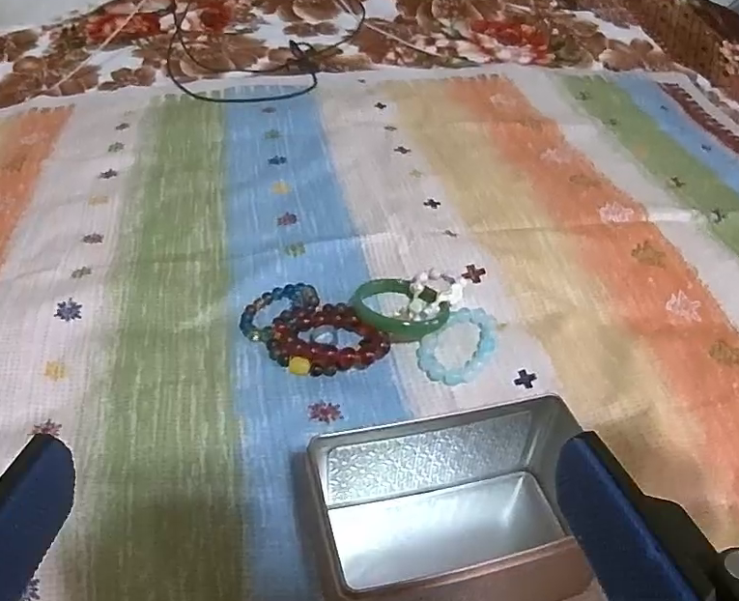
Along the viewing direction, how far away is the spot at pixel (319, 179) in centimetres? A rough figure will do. 60 cm
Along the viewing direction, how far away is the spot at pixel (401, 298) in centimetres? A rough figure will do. 47 cm
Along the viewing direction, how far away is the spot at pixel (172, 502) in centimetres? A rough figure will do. 31 cm
